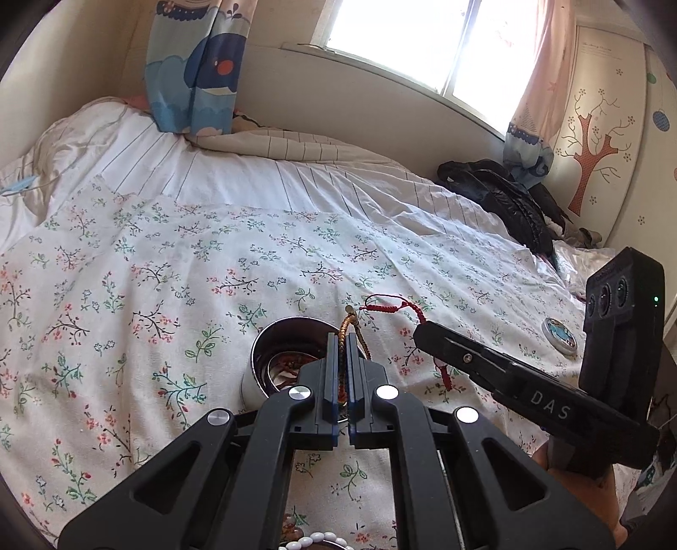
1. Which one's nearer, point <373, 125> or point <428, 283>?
Point <428, 283>
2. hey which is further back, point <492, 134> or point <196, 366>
Point <492, 134>
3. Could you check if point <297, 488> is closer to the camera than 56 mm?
No
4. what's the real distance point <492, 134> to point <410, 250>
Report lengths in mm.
1121 mm
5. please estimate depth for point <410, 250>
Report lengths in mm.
489 mm
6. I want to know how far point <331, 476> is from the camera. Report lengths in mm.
151 mm
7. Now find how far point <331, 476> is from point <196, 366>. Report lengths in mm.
139 mm
